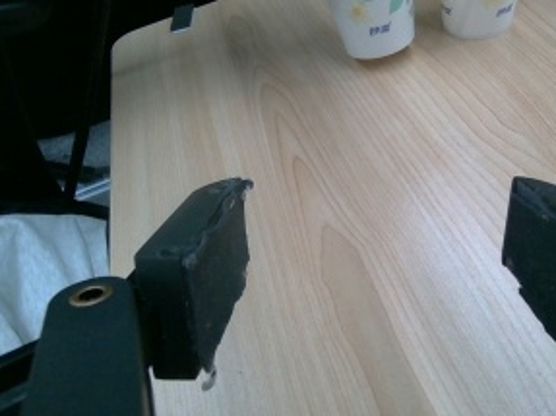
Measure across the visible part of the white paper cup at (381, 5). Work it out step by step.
Real size ≈ 5.4 cm
Edge pixels: (330, 5), (411, 5)
Apparent size = 411 − 330 = 81 px
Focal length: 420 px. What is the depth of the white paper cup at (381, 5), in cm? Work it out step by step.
Distance from the camera = focal length × real size / apparent size = 420 × 5.4 / 81 = 28.0 cm
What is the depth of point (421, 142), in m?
0.263
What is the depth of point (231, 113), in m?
0.313
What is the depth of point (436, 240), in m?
0.218
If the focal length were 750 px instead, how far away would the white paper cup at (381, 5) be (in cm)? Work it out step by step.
Distance from the camera = focal length × real size / apparent size = 750 × 5.4 / 81 = 50.0 cm
